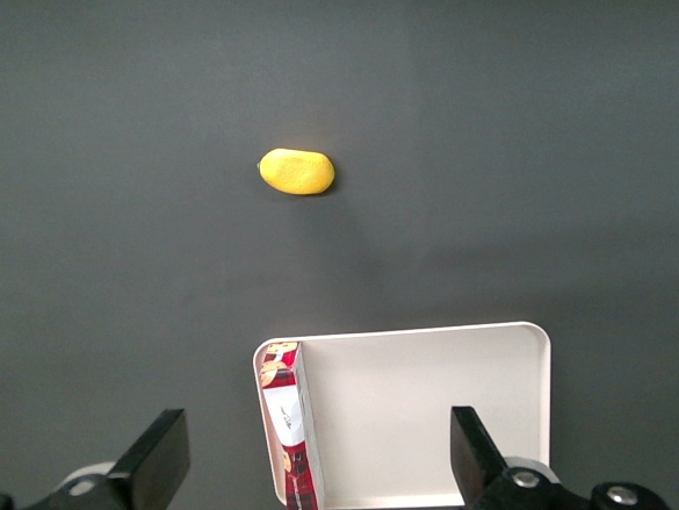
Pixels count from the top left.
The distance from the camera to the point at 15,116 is 55.0 centimetres.
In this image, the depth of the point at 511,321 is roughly 54.7 centimetres.
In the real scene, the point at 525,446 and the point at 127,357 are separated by 54.6 centimetres, point to point.
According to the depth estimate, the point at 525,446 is 58.2 centimetres from the camera.
